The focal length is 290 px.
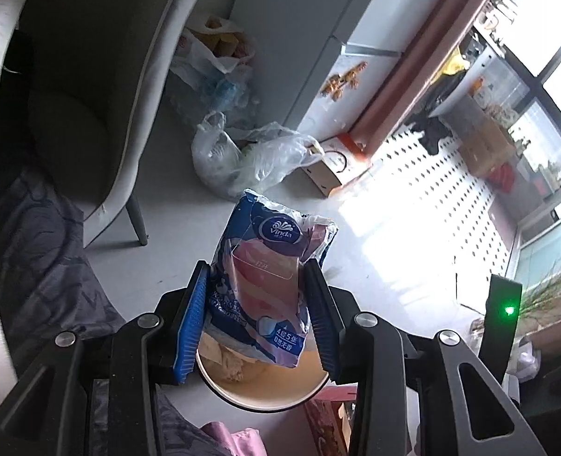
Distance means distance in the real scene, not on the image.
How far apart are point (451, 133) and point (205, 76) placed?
2.286m

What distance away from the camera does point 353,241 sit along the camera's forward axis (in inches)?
43.80

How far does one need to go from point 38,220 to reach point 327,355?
337mm

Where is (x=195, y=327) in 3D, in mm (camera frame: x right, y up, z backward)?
(-29, -36, -94)

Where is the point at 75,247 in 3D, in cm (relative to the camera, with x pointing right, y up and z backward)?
(-23.6, -2.9, -27.2)

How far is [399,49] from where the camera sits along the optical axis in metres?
0.833

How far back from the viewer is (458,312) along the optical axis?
1195 mm

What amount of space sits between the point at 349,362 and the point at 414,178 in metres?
1.661

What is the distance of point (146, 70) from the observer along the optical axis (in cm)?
23.6

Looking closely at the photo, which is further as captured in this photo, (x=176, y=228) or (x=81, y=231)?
(x=176, y=228)

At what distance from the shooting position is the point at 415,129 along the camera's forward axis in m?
1.830

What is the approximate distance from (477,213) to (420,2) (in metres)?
1.592

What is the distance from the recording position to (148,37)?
0.214m

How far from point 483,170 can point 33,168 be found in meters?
2.670

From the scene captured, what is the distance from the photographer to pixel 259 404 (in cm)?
38.0

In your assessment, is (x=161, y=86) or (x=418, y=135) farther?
(x=418, y=135)

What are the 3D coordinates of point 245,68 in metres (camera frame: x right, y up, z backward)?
(-0.108, 0.522, -0.833)

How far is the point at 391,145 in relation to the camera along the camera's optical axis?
1571mm

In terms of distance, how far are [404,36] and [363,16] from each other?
321mm

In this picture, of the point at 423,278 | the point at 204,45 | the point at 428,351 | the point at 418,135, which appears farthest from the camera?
the point at 418,135

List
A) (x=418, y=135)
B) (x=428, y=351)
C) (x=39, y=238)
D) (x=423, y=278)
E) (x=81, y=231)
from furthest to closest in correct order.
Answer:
(x=418, y=135) > (x=423, y=278) > (x=81, y=231) > (x=39, y=238) > (x=428, y=351)

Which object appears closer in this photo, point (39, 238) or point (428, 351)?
point (428, 351)

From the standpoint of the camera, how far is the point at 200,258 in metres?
0.837
